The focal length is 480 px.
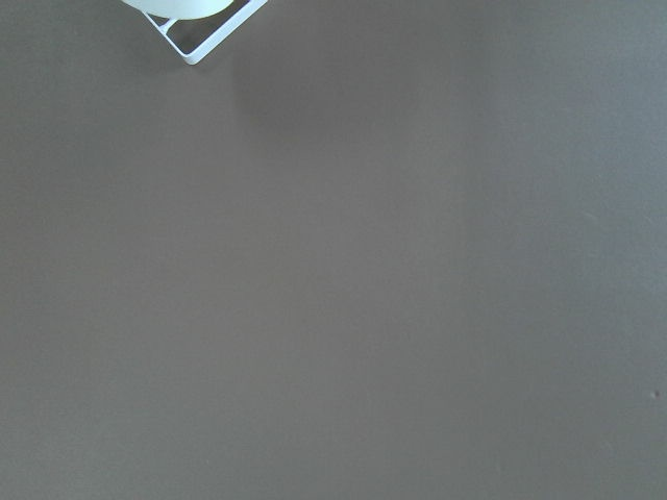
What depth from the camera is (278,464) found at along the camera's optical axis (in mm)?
329

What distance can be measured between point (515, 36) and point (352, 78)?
0.381ft

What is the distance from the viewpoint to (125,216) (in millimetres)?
322

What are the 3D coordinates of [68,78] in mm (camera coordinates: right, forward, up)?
(-175, 319, 115)

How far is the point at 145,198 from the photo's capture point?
322 millimetres

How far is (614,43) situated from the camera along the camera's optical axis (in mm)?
336

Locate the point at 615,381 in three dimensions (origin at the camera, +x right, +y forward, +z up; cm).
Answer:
(19.8, 34.0, -9.1)

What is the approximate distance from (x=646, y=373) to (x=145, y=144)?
381 mm

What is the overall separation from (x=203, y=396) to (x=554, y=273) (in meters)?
0.26

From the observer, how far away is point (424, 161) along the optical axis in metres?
0.33

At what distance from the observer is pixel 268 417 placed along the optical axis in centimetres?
32.9

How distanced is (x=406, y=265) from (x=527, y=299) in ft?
0.29

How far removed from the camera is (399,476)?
13.13 inches

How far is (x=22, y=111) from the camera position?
1.042ft

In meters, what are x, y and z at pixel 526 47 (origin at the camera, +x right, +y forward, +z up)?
(0.133, 0.333, 0.142)

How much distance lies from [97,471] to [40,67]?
0.890ft

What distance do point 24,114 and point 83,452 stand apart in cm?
22.8

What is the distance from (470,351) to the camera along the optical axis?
0.34 meters
